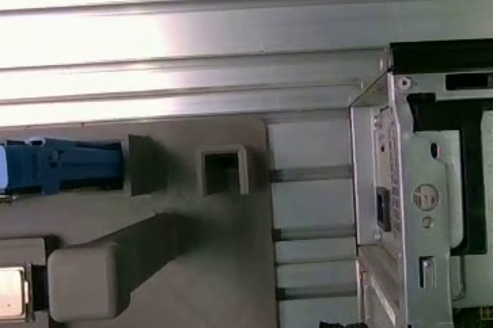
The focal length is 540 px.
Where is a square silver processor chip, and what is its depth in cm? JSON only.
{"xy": [2, 289], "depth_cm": 33.7}
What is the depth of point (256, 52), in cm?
36.6
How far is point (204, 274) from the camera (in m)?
0.355
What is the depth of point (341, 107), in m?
0.366
